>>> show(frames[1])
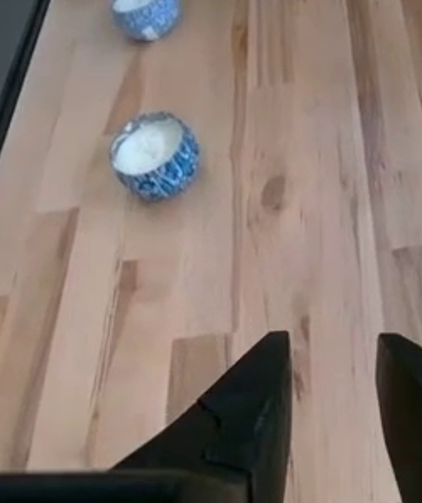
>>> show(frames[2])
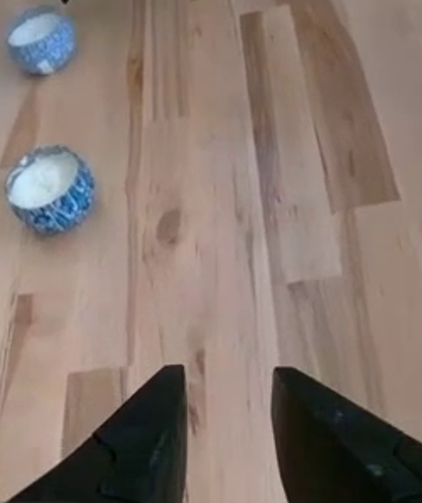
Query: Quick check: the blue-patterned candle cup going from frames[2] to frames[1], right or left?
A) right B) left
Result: A
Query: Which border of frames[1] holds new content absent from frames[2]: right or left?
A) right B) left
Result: B
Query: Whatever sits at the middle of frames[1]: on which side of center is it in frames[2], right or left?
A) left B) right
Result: A
